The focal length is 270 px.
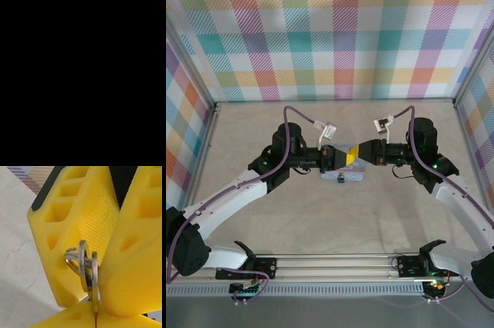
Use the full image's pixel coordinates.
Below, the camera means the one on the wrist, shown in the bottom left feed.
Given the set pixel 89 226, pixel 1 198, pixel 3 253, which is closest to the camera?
pixel 89 226

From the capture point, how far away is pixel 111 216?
116mm

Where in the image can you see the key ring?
(82, 259)

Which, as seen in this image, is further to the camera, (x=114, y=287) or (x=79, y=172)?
(x=79, y=172)

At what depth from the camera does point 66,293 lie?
0.085 metres

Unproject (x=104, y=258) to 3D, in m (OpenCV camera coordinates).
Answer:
(0.007, 0.003, 0.075)

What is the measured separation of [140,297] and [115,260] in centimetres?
1.3

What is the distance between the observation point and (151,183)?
0.286 feet

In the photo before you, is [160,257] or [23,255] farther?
[23,255]

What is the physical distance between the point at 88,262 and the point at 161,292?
2.3cm

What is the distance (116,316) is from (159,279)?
0.017 metres

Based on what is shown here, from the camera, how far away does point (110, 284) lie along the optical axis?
7.2 cm

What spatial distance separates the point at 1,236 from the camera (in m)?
0.516

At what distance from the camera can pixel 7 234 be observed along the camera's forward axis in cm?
52.8

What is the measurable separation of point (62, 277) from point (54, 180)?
0.048 meters

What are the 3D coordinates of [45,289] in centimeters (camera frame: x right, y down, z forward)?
(-6.5, 7.9, 52.5)

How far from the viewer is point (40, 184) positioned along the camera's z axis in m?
0.712

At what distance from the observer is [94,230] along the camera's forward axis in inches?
4.00
